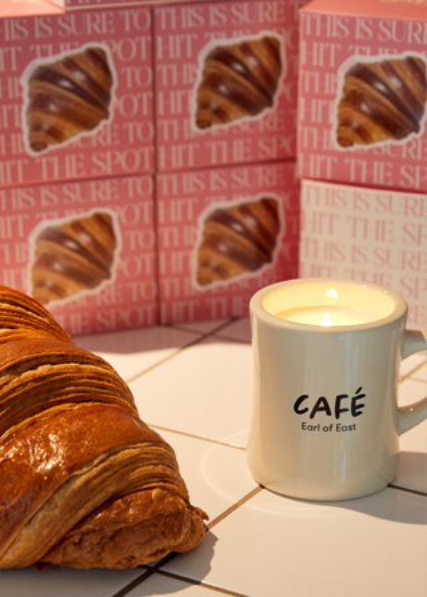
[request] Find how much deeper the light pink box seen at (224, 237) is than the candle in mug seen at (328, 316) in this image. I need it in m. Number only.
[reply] 0.216
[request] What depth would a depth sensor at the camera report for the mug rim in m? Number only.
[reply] 0.727
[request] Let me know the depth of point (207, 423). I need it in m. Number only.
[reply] 0.842
